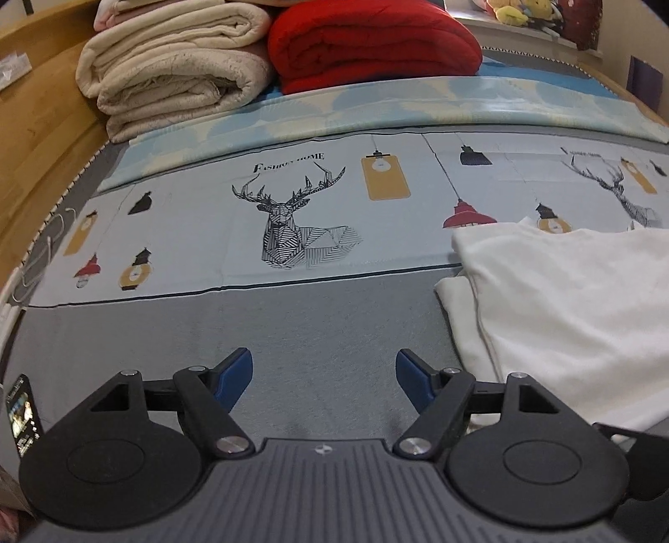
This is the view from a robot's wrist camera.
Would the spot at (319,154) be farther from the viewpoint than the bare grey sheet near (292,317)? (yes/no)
yes
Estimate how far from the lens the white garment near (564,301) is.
Depth: 236 mm.
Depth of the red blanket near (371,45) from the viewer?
It's about 608 mm away.
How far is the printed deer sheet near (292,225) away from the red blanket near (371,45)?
Best guess: 565 mm.
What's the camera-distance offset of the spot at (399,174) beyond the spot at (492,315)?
The spot at (399,174) is farther by 188 mm.
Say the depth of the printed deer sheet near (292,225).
Approximately 415 mm.
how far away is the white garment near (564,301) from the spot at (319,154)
roughly 441 mm
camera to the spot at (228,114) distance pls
About 697 mm from the camera.
